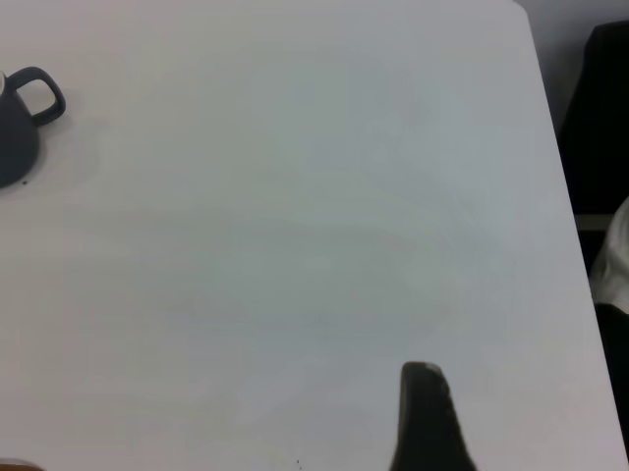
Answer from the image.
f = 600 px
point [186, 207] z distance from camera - 21.4 inches
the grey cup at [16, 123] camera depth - 20.0 inches
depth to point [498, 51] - 26.3 inches
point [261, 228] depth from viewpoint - 21.1 inches
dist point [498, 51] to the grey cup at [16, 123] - 19.6 inches
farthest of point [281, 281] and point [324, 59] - point [324, 59]
